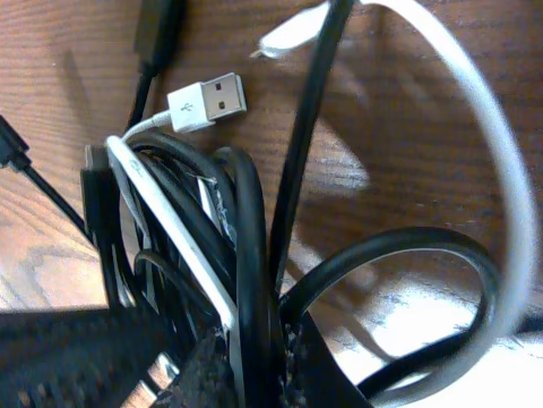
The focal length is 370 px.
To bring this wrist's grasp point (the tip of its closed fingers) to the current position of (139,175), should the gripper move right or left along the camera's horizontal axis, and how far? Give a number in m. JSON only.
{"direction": "left", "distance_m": 0.030}

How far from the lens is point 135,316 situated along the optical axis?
126mm

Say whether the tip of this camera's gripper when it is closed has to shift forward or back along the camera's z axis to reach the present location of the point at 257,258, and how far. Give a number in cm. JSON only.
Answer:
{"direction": "back", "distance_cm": 2.0}

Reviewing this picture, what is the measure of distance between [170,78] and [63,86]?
7.7 centimetres

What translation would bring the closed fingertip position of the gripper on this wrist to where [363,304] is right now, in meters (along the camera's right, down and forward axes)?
(0.034, -0.004, 0.017)

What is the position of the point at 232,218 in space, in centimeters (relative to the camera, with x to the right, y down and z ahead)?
(-0.9, 0.3, 8.6)

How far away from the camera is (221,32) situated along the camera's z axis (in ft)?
0.384

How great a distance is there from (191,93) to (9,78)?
0.515ft

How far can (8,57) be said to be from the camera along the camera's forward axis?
198mm

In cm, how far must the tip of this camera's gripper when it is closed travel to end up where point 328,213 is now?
4.2

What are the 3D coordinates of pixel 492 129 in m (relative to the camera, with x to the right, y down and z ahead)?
(0.049, -0.016, 0.084)

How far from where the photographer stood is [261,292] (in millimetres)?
72

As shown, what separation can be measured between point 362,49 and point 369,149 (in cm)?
2.5

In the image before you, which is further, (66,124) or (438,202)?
(66,124)

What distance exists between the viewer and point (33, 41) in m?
0.180

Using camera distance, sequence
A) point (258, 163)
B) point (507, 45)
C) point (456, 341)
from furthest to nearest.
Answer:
point (258, 163) > point (456, 341) > point (507, 45)

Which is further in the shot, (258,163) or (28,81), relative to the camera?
(28,81)

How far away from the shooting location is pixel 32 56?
0.184 metres

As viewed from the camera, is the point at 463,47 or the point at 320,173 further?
the point at 320,173

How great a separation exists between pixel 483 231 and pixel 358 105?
43 millimetres

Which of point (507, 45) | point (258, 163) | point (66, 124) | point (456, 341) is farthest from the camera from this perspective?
point (66, 124)

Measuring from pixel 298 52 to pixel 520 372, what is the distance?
0.100m

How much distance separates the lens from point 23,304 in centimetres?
27.3

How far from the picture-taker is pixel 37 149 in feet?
0.666

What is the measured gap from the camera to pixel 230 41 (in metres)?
0.116

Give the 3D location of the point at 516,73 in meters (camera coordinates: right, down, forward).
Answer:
(0.051, -0.027, 0.079)
